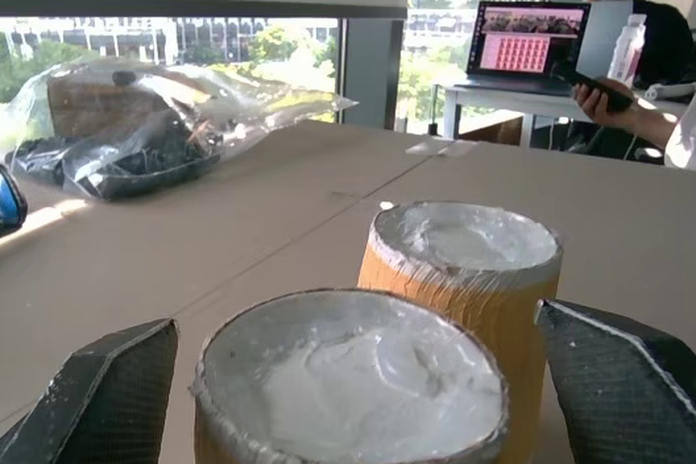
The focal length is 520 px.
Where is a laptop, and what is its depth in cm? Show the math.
Location: (520, 38)
Edges: (473, 40), (580, 50)
Size in pixels = sqrt((580 - 473)**2 + (50 - 40)**2) = 107 px
Physical size ~ 27.6 cm
Distance = focal length * physical size / size in pixels = 520 * 27.6 / 107 = 134.1 cm
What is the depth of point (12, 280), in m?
0.285
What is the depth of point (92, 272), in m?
0.297
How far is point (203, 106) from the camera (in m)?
0.496
